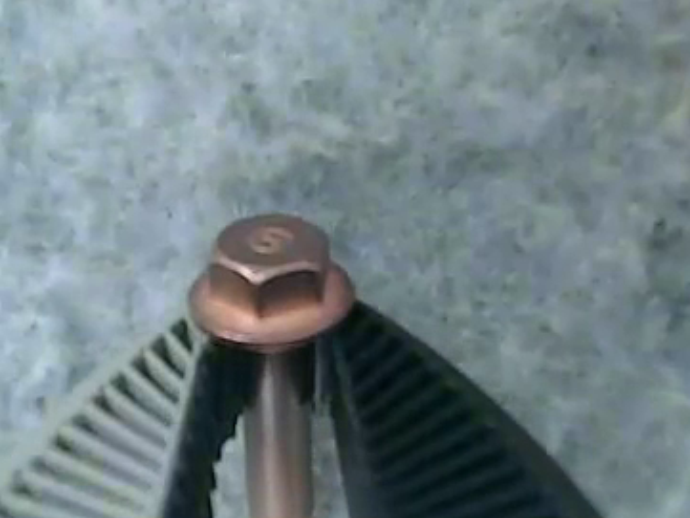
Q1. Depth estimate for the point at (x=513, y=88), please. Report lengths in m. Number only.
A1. 0.12

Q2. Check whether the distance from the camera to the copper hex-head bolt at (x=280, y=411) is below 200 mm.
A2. yes

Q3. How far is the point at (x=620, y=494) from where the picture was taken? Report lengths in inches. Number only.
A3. 5

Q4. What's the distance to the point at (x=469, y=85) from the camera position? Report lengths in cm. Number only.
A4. 12

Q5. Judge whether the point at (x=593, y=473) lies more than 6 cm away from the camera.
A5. yes

